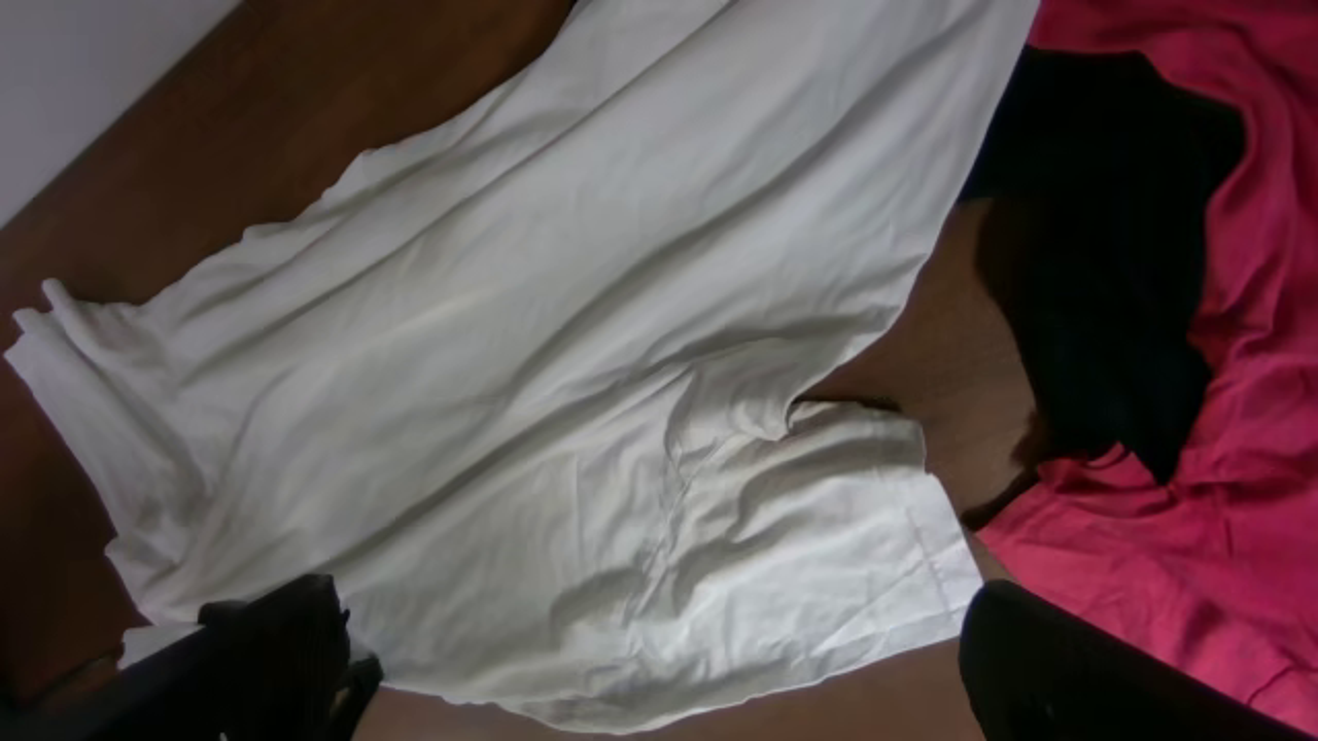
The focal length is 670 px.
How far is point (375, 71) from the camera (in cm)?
40.1
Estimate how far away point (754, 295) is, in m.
0.36
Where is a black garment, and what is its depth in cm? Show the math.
Pixel: (1115, 151)
Edges: (1061, 451), (1119, 56)
Size in the image = √((1119 − 1061)² + (451 − 56)²) = 399 px
Physical size ≈ 18.1 cm
Depth = focal length × physical size ÷ size in the image = 670 × 18.1 ÷ 399 = 30.4 cm
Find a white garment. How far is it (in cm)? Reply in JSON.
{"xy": [441, 402], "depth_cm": 41.6}
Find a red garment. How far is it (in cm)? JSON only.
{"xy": [1178, 562], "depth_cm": 30.6}
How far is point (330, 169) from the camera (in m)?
0.42
